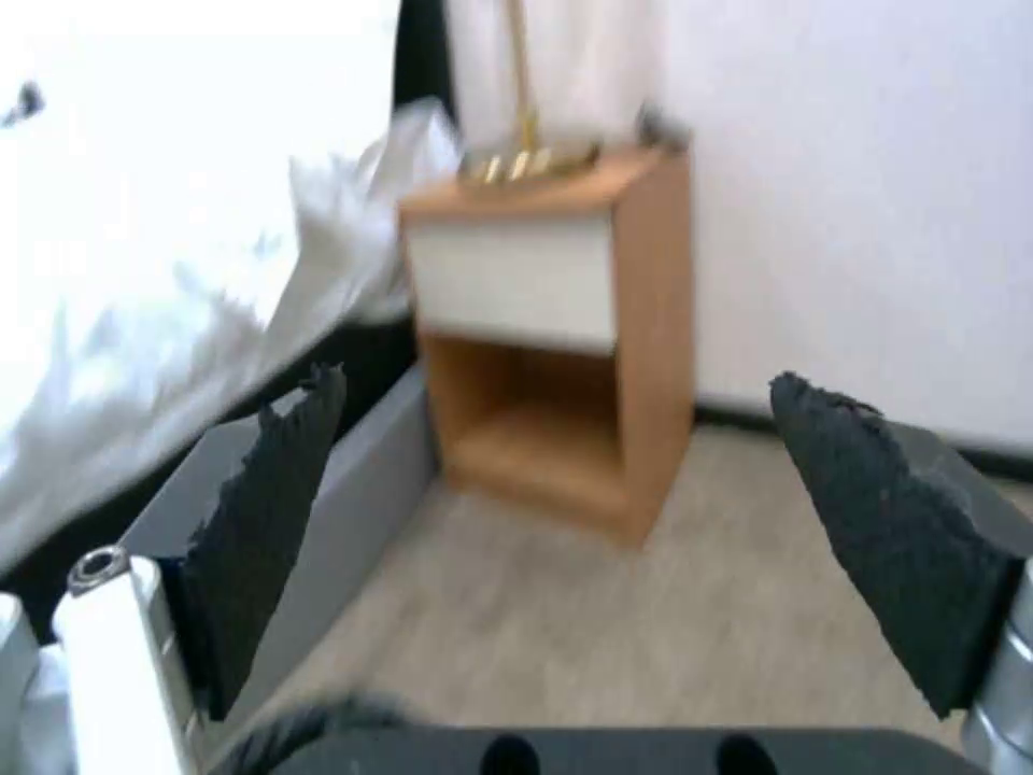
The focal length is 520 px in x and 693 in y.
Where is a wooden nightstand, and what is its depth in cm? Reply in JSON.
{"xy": [554, 289], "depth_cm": 73.1}
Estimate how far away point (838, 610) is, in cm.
69.0
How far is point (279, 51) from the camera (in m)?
0.89
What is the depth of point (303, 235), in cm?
64.5
